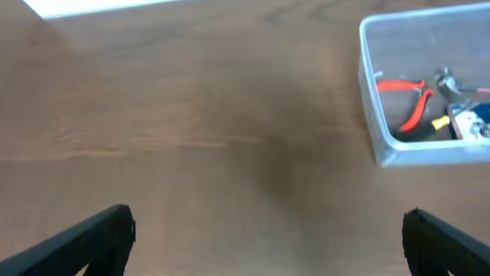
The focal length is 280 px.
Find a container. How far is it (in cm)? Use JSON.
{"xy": [376, 107], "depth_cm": 30.1}
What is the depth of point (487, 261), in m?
0.061
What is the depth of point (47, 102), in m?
0.501
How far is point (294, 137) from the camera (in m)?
0.404
